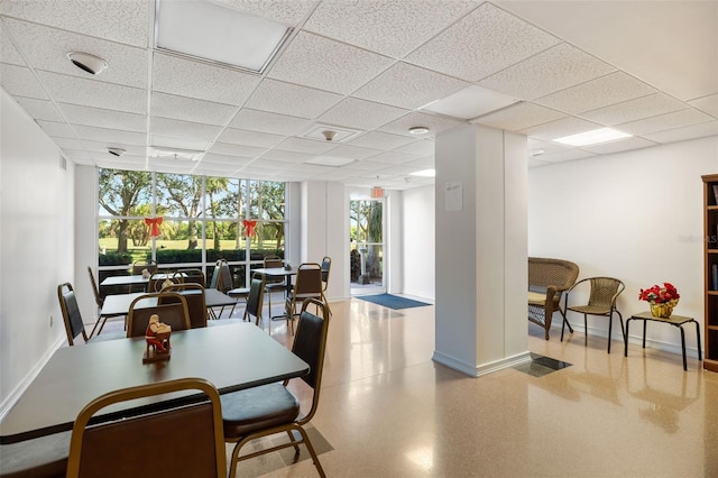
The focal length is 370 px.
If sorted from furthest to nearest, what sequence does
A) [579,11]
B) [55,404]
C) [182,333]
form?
[182,333] > [579,11] > [55,404]

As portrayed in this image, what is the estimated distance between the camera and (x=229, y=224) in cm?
745

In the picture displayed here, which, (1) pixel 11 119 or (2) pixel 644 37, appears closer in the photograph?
(2) pixel 644 37

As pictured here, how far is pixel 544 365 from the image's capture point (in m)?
3.95

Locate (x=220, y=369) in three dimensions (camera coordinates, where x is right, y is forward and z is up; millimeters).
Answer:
(-630, 1687, -594)

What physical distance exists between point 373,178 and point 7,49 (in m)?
5.55

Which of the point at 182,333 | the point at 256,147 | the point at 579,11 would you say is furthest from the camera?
the point at 256,147

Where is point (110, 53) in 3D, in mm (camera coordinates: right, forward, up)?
(-1496, 2232, 1118)

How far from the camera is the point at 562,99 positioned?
2.98 meters

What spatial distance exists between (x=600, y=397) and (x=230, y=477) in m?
3.05

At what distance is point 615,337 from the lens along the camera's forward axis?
4.95 meters

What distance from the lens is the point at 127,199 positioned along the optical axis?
655 cm

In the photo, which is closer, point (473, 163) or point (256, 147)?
point (473, 163)

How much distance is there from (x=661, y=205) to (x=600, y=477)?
3.74 meters

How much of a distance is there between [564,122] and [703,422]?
2.66 meters

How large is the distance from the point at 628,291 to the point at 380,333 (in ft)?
10.8

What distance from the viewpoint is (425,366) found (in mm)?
3924

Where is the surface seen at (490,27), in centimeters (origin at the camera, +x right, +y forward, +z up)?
(70, 198, 113)

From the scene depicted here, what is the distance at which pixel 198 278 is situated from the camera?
4.68 m

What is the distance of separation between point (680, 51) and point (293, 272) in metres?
5.22

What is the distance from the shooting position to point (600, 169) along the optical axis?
16.6 feet

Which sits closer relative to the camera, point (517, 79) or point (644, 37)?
point (644, 37)

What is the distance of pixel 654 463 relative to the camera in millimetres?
2234
